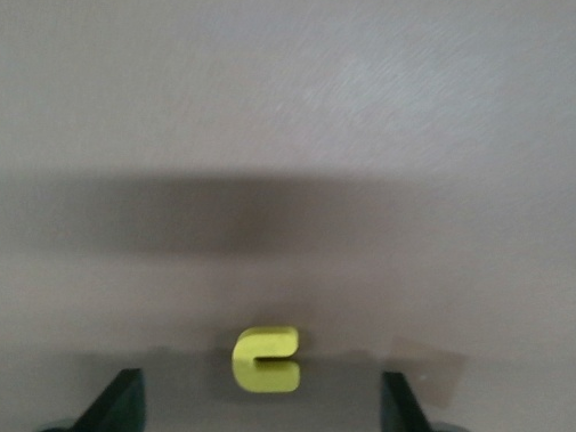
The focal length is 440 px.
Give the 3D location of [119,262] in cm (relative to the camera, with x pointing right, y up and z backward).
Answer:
(-6.4, -1.8, -16.7)

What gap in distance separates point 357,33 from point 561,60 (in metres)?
0.071

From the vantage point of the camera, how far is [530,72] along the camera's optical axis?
151mm

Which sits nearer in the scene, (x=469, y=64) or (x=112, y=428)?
(x=112, y=428)

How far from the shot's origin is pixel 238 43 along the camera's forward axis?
0.154 metres

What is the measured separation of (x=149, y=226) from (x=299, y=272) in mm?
58

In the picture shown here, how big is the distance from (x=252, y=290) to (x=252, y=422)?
5.5 centimetres

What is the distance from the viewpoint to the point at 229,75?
0.155m

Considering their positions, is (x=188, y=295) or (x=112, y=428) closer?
(x=112, y=428)

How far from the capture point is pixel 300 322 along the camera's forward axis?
0.550 feet

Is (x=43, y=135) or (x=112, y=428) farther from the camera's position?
(x=43, y=135)

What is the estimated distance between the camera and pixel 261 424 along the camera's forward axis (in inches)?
6.88

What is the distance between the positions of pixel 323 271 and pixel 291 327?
2.5 cm

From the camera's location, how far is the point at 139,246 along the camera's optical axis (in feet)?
0.544

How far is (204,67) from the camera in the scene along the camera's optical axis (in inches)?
6.12

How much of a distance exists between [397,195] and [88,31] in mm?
123

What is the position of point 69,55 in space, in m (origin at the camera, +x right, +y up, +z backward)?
(-0.077, 0.057, -0.156)

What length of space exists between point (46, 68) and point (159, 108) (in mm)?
42

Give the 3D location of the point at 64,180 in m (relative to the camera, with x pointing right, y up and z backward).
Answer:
(-0.082, 0.013, -0.163)

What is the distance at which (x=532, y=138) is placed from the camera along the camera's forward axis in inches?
6.08

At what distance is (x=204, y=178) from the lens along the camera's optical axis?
16.1 cm
